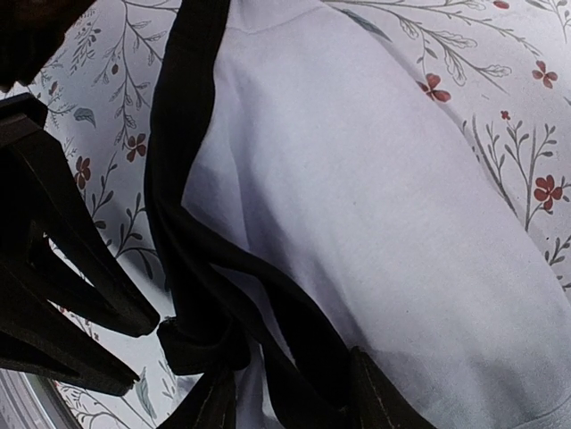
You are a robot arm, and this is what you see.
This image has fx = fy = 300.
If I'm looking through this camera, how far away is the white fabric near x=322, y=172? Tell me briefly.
Looks like 9.8 centimeters.
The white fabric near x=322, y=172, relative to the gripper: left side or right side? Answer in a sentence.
Pretty sure it's right.
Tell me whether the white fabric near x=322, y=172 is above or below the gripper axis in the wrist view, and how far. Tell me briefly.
Estimate: 5.7 centimeters up.
